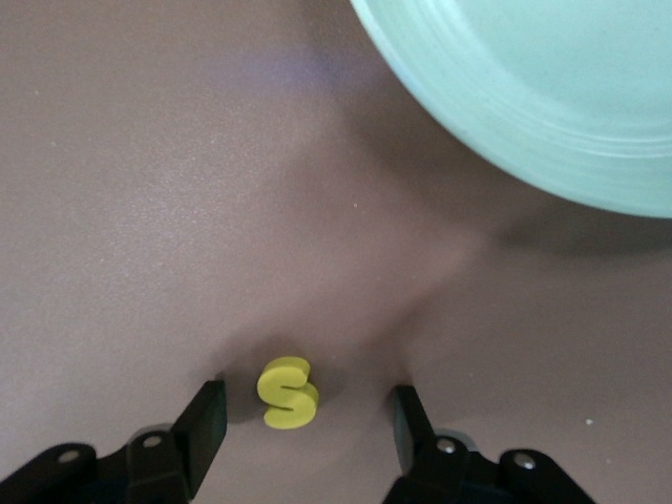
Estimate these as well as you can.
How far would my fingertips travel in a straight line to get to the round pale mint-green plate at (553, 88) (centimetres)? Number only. 14.0
